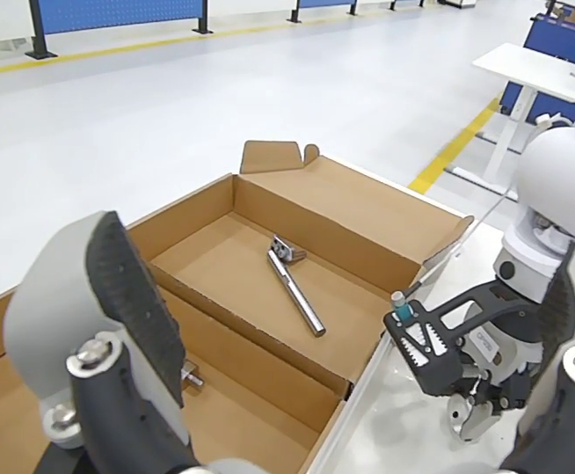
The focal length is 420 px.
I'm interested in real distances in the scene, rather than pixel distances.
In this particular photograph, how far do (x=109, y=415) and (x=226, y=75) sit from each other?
10.129 feet

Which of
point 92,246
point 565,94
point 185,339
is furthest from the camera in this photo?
point 565,94

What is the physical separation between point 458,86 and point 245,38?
1871 mm

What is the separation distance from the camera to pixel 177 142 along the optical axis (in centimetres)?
217.2

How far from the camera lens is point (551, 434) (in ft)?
0.218

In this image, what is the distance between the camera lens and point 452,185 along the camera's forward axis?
205.2cm

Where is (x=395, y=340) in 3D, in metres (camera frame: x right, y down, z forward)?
(0.082, 0.079, 0.315)

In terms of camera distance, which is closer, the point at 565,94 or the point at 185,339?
the point at 185,339

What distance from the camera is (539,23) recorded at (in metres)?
2.373

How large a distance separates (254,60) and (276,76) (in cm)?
33.6

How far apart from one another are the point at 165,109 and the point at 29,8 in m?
1.127

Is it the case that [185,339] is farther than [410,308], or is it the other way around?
[185,339]

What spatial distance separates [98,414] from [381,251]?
0.492 meters

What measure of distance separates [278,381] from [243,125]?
84.00 inches

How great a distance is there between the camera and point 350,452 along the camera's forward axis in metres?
0.398

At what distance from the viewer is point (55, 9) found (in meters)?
2.766

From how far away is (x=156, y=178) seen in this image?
1.918 meters

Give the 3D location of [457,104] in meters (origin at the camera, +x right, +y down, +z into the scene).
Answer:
(1.304, -1.026, 3.075)

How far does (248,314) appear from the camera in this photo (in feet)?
1.702

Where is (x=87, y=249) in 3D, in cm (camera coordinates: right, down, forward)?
(-4.4, 0.3, 10.0)

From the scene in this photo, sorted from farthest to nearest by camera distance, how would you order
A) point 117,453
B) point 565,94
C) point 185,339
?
point 565,94 → point 185,339 → point 117,453

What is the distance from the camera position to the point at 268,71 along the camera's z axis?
3.070 m

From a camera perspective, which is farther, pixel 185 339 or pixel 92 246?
pixel 185 339
